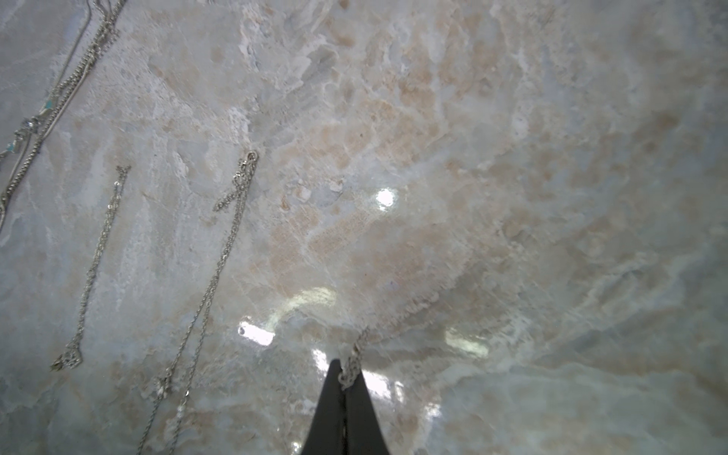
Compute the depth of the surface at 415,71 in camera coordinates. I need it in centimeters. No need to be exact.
12 centimeters.
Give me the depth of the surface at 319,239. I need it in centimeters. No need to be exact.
13 centimeters.
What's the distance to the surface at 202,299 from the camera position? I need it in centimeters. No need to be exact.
14 centimeters.
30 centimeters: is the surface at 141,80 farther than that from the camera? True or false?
False.
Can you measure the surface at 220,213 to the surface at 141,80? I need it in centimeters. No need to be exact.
9 centimeters.
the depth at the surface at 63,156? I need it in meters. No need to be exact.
0.16 meters.
